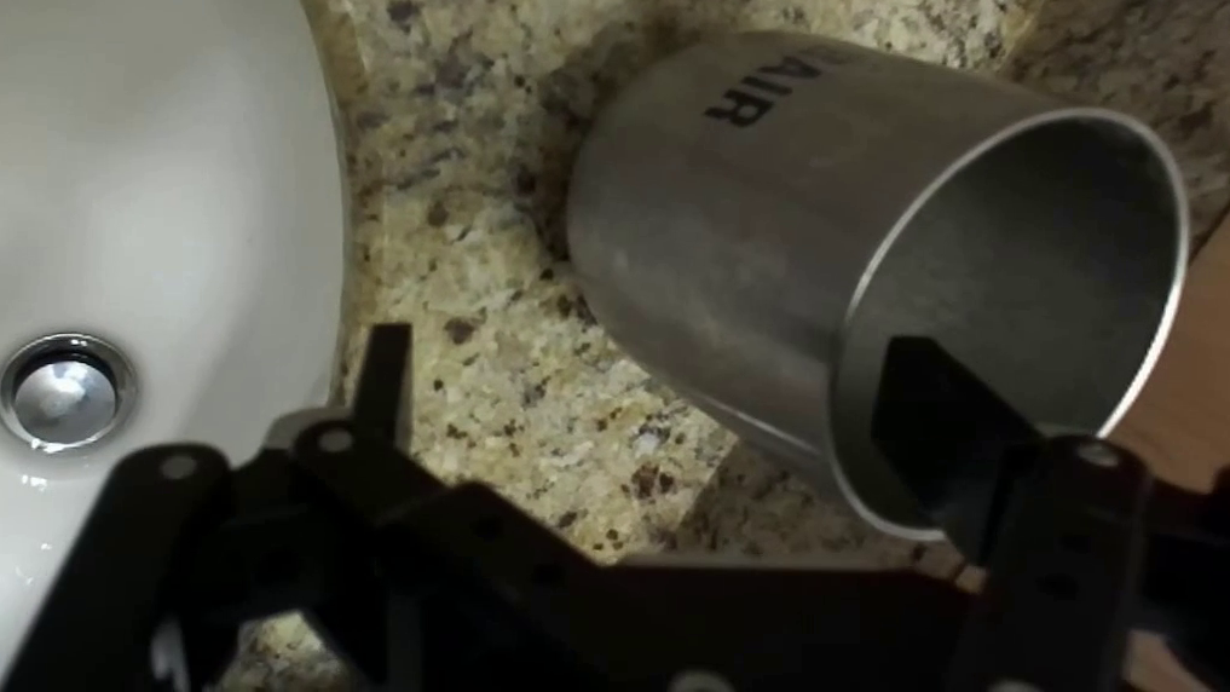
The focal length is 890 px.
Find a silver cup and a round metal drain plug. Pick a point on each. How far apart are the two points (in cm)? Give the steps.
Silver cup: pixel (838, 197), depth ≈ 14.1 cm
Round metal drain plug: pixel (64, 381), depth ≈ 34.9 cm
Difference in the image plane ≈ 23.0 cm
Depth difference = 34.9 - 14.1 = 20.8 cm
Straight-line distance = sqrt(difference in the image plane^2 + depth difference^2) = sqrt(23.0^2 + 20.8^2) = 31.0 cm
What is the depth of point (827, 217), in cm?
14.1
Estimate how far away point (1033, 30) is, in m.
0.268
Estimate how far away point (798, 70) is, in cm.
16.7
